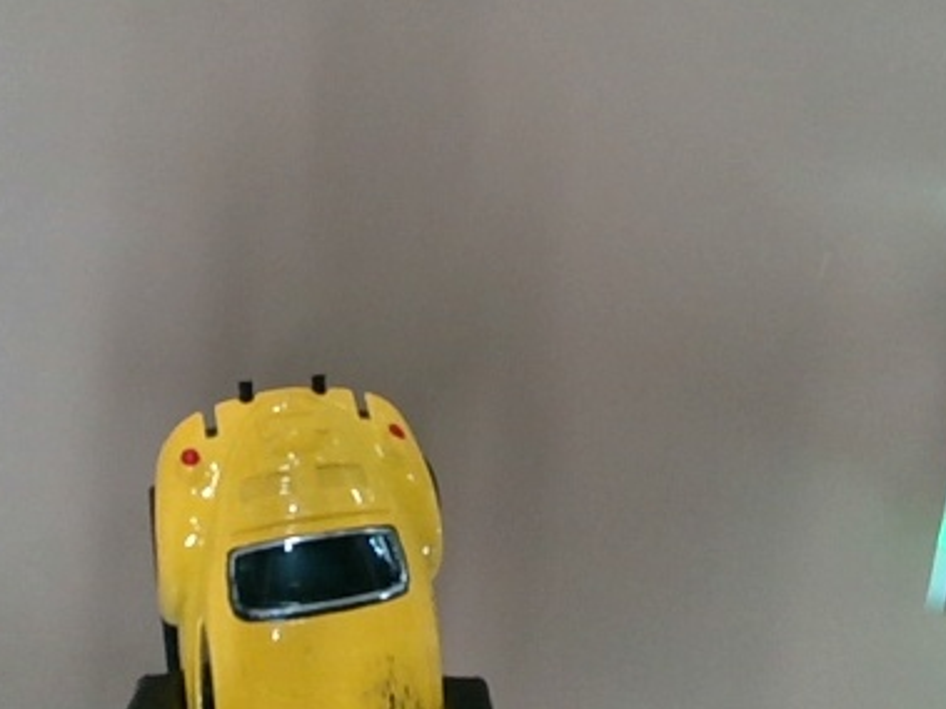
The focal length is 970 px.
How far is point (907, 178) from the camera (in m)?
0.373
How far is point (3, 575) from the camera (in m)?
0.290
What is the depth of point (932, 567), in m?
0.407
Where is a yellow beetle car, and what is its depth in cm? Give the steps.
Pixel: (295, 495)
Opposite edges: (183, 672), (437, 656)
Span in pixels = √((437 - 183)² + (672 - 656)²) = 255 px
True span ≈ 3.8 cm
Depth = focal length × true span / span in pixels = 970 × 3.8 / 255 = 14.5 cm
